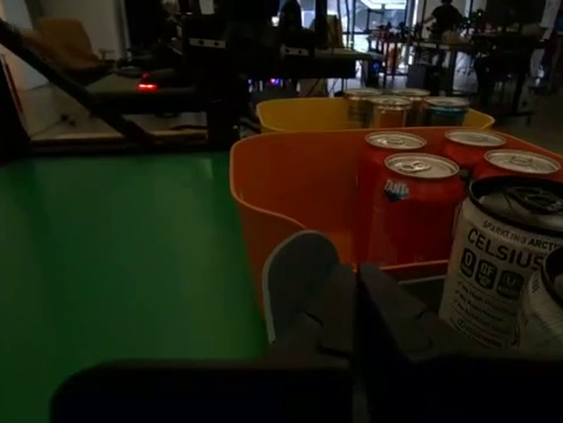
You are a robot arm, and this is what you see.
Range to the surface at 163,241 (cm)? Leave out the unit.
43.2
Range to the surface at 346,148 (cm)? Leave out the unit.
39.1
Range to the surface at 271,26 (cm)? Leave out the unit.
53.9
Range to the surface at 331,182 (cm)? Leave out the unit.
40.0
Range to the surface at 419,135 (cm)? Leave out the unit.
38.6
Range to the surface at 420,313 (cm)? Leave out the unit.
7.2
What's the z-distance of the surface at 284,228 from the camera (cm)? Leave out the unit.
22.4
